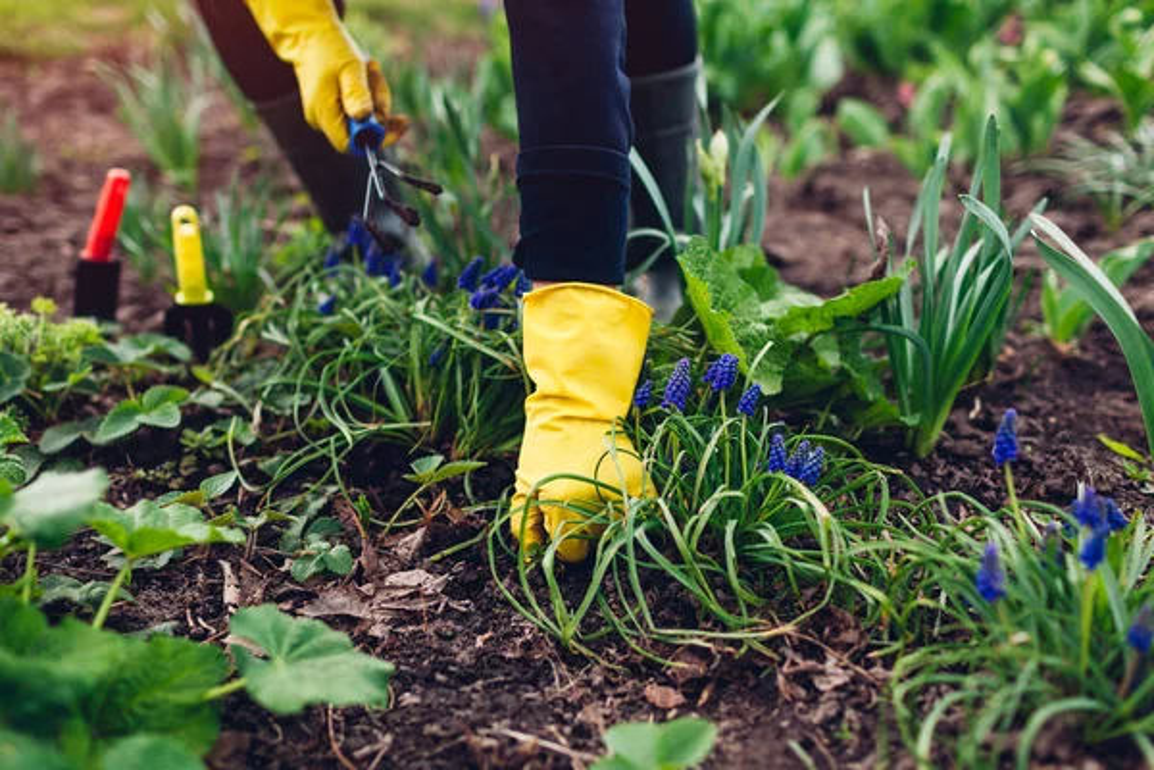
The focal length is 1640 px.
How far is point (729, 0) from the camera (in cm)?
295.1
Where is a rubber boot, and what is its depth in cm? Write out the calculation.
Location: (668, 170)
Endpoints: (656, 318), (670, 70)
Size in pixels = sqrt((670 - 656)^2 + (318 - 70)^2) = 248 px
Real size: about 30.0 cm
Distance from the camera = focal length * real size / size in pixels = 1640 * 30.0 / 248 = 198.4 cm
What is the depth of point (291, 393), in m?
1.85
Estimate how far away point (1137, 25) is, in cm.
259.6
